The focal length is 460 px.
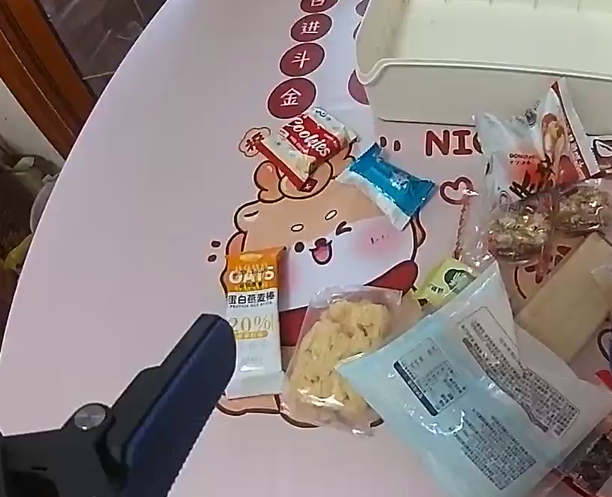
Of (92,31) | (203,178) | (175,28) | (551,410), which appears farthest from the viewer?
(92,31)

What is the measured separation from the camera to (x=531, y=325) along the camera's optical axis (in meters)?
0.298

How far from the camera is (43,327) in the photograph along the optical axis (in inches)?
16.98

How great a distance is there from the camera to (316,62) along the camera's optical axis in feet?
1.677

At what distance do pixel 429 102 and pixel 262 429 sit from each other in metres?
0.312

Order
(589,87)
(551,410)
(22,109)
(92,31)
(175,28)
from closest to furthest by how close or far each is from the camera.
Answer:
1. (551,410)
2. (589,87)
3. (175,28)
4. (92,31)
5. (22,109)

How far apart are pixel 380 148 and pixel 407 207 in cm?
6.7

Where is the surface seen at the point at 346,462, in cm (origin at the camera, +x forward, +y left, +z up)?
(30.5, -2.1, -15.3)

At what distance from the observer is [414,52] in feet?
1.568

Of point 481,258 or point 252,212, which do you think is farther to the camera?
point 252,212

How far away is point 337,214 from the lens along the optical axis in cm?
40.2

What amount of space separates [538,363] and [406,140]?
246mm

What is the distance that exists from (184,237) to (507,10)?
46.2 cm

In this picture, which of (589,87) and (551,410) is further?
(589,87)

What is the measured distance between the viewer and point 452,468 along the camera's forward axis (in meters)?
0.254

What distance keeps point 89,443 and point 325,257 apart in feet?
1.054

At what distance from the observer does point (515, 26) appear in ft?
1.523

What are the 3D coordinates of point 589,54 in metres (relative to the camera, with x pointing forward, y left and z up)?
(0.418, -0.316, 0.219)

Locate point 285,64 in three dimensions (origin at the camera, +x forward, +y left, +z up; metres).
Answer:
(0.521, 0.031, 0.216)

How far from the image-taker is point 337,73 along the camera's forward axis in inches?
19.35

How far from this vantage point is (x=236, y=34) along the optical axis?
1.910 ft

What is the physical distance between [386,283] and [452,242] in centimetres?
6.4
